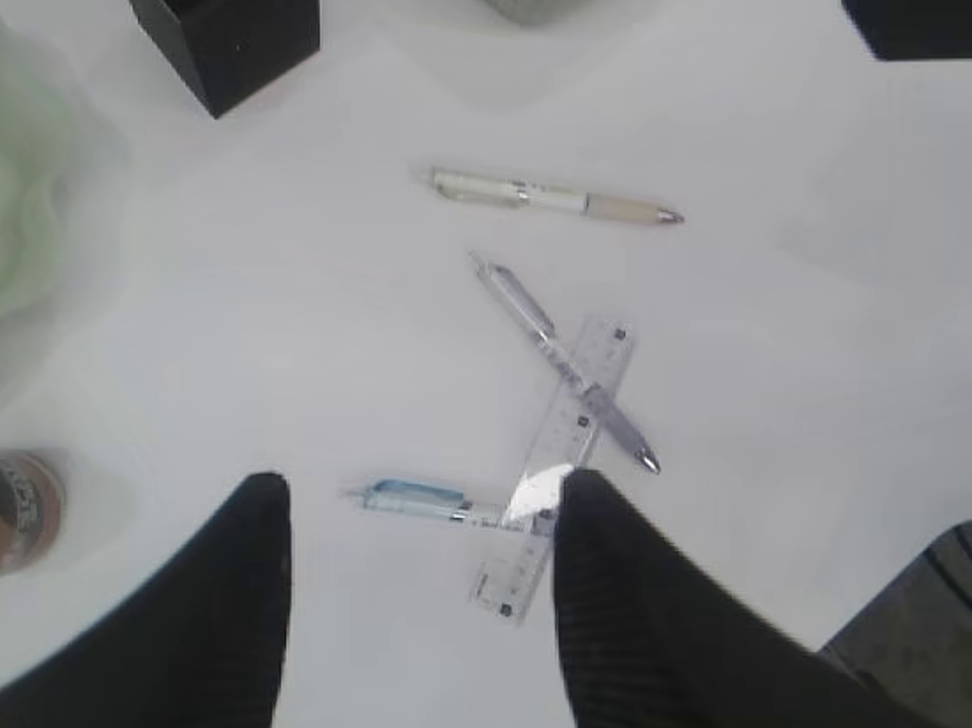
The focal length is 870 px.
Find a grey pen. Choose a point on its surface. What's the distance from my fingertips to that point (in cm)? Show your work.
Where the fingertips would meet: at (424, 534), depth ~ 12.0 cm
Grey pen: at (499, 280), depth ~ 44.9 cm
Forward = object depth - fingertip depth = 44.9 - 12.0 = 32.9 cm
Right of the fingertips ~ 4.5 cm
Down from the fingertips ~ -4.5 cm
Distance = sqrt(forward**2 + right**2 + down**2) = sqrt(32.9**2 + 4.5**2 + (-4.5)**2) = 33.5 cm
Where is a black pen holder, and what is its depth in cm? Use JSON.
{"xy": [239, 6], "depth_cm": 37.6}
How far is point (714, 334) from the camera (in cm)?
45.8
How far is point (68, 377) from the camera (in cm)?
43.1
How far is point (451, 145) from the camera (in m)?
0.469
